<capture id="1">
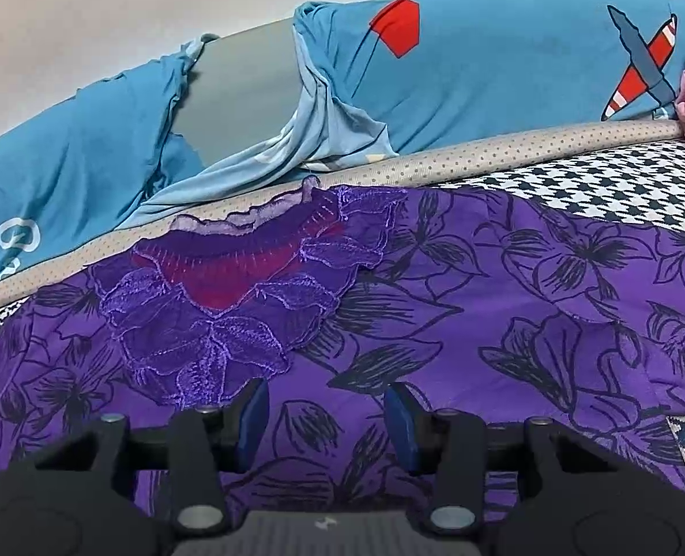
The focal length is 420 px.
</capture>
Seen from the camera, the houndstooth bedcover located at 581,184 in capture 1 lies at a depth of 328 millimeters.
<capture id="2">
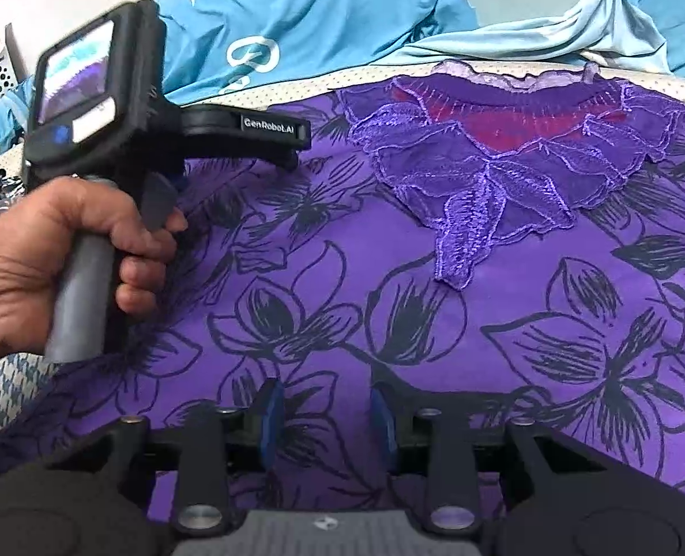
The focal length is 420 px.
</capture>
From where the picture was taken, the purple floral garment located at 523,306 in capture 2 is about 185 millimeters away.
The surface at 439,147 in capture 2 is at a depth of 267 millimeters.
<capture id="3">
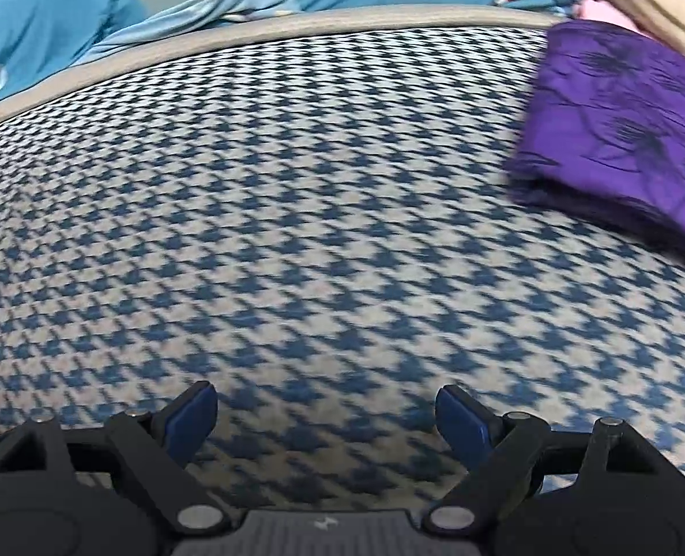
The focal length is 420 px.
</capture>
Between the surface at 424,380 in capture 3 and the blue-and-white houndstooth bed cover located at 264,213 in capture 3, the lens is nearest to the surface at 424,380 in capture 3.
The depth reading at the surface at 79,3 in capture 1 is 356 millimeters.
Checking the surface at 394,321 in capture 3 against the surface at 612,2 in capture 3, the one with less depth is the surface at 394,321 in capture 3.
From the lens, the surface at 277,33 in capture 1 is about 365 millimeters away.
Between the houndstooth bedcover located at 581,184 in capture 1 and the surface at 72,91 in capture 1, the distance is 568 millimeters.
